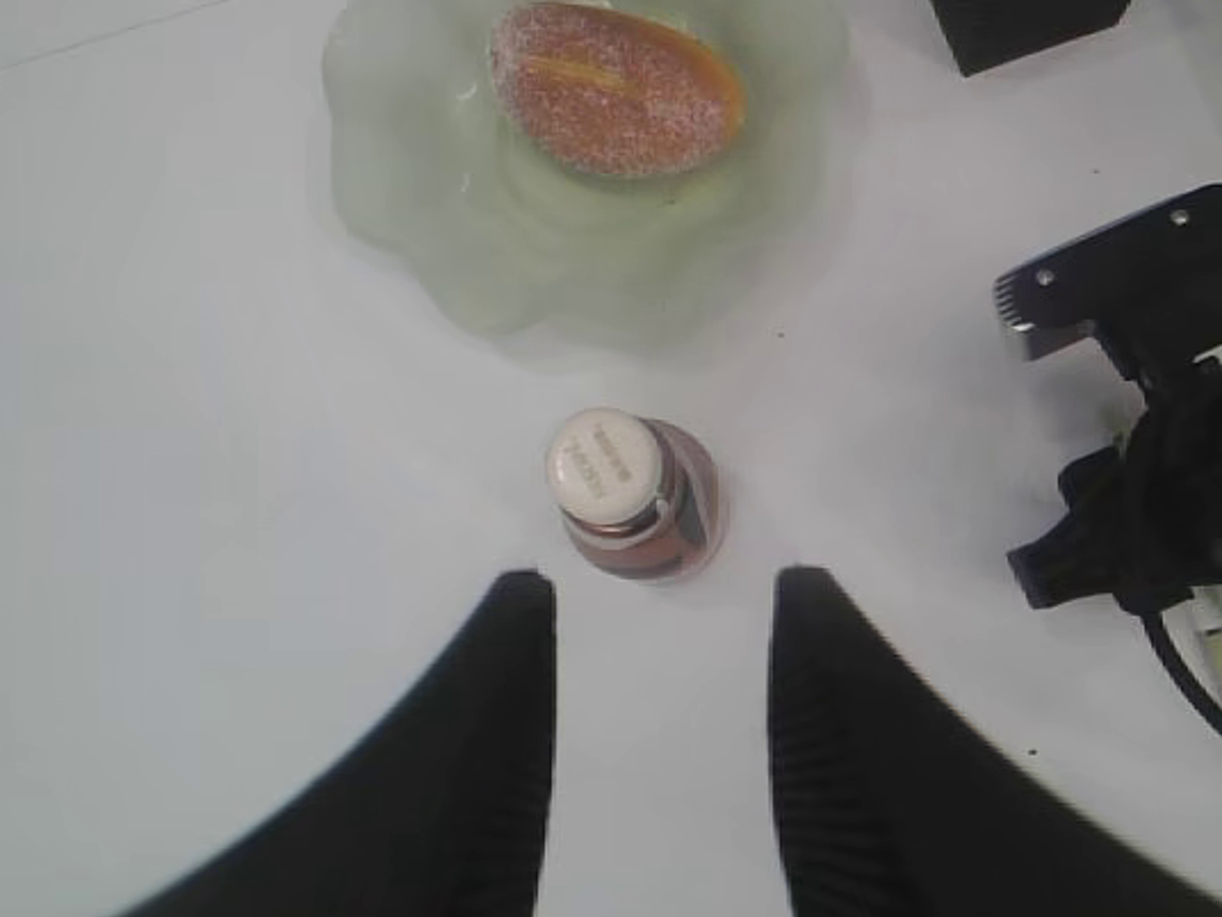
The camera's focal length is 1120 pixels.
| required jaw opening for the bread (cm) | 6.5 |
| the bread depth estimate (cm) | 45.0 |
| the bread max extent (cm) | 10.7 |
